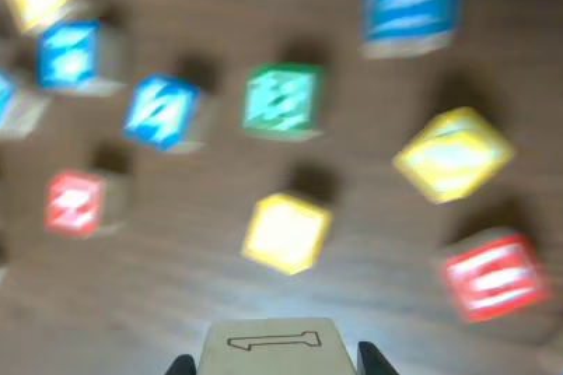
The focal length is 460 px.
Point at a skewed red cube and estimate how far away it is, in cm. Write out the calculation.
Pixel: (489, 270)
Edge pixels: (476, 236), (507, 312)
Apparent span = sqrt((507 - 476)^2 + (312 - 236)^2) = 82 px
Real span: about 3.5 cm
Depth = focal length * real span / apparent span = 460 * 3.5 / 82 = 19.6 cm
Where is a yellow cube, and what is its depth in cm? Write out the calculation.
Pixel: (458, 151)
Edge pixels: (426, 128), (479, 184)
Apparent span = sqrt((479 - 426)^2 + (184 - 128)^2) = 77 px
Real span: about 3.3 cm
Depth = focal length * real span / apparent span = 460 * 3.3 / 77 = 19.7 cm
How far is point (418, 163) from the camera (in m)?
0.198
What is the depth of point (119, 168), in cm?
27.6
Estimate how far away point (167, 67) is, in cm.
25.9
